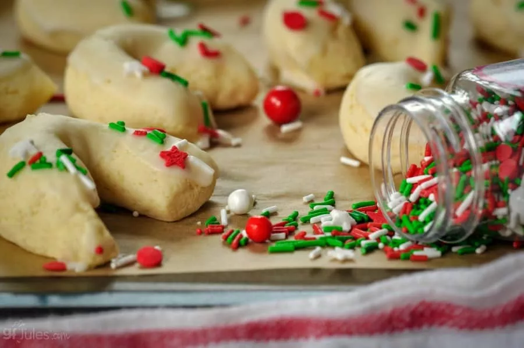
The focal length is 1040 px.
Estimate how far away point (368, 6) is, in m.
0.375
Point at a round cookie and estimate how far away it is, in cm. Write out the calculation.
Position in the image: (374, 100)
Edge pixels: (353, 154), (404, 61)
Apparent size = sqrt((404 - 353)^2 + (154 - 61)^2) = 106 px
True size ≈ 3.2 cm
Depth = focal length * true size / apparent size = 1040 * 3.2 / 106 = 31.4 cm
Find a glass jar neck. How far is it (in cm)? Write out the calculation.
Position in the image: (440, 148)
Edge pixels: (411, 96), (448, 241)
Apparent size = sqrt((448 - 411)^2 + (241 - 96)^2) = 150 px
True size ≈ 3.7 cm
Depth = focal length * true size / apparent size = 1040 * 3.7 / 150 = 25.7 cm
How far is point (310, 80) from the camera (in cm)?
36.0
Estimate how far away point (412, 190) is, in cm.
27.4
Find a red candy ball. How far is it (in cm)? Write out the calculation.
Position in the image: (282, 105)
Edge pixels: (271, 89), (293, 120)
Apparent size = sqrt((293 - 271)^2 + (120 - 89)^2) = 38 px
True size ≈ 1.2 cm
Depth = focal length * true size / apparent size = 1040 * 1.2 / 38 = 32.8 cm
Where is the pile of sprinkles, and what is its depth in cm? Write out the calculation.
Position in the image: (340, 233)
Edge pixels: (198, 228), (492, 242)
Apparent size = sqrt((492 - 198)^2 + (242 - 228)^2) = 294 px
True size ≈ 7.7 cm
Depth = focal length * true size / apparent size = 1040 * 7.7 / 294 = 27.2 cm
